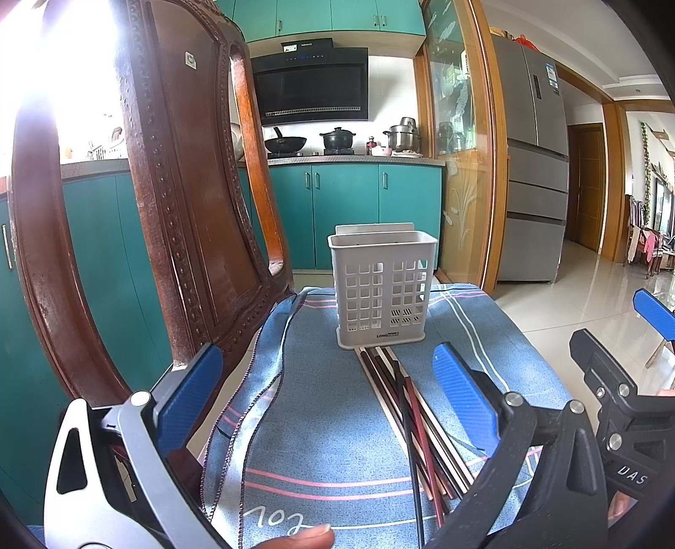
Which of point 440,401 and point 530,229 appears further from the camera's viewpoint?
point 530,229

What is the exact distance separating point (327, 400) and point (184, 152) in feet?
0.974

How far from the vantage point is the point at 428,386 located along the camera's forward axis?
0.272 m

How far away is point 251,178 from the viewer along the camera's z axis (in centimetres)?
38.5

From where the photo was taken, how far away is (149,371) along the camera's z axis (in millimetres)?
623

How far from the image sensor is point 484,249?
3.283 ft

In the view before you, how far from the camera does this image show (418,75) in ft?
4.896

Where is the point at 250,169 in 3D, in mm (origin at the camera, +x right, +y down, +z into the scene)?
(-121, -165, 380)

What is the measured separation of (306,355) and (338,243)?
0.158 meters

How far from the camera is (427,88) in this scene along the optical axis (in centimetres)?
145.2

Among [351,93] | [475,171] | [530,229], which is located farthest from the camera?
[351,93]

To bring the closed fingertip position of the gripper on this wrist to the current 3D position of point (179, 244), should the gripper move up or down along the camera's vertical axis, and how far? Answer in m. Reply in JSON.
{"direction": "up", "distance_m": 0.059}

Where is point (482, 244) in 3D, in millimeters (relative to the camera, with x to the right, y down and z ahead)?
(702, -128, 1016)

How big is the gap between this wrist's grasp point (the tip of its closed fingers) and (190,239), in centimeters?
15.5

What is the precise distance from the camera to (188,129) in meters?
0.206

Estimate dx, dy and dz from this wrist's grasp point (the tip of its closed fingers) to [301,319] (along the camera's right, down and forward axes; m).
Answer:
(-0.040, 0.040, 0.281)

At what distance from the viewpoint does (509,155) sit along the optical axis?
114.4 centimetres

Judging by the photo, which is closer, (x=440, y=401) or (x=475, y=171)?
(x=440, y=401)

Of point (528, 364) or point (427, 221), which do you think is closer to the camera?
point (528, 364)

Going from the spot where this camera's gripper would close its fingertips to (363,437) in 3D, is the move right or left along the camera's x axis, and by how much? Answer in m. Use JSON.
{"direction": "right", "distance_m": 0.036}

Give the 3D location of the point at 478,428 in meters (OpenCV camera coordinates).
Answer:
(0.049, 0.050, 0.062)

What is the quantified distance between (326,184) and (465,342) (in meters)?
1.334

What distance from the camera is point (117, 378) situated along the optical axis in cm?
10.6

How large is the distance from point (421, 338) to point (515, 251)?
1476 mm

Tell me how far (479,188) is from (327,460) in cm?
121.1

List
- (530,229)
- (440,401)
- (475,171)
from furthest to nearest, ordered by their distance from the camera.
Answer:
(530,229) → (475,171) → (440,401)

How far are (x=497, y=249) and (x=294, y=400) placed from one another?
1.264 metres
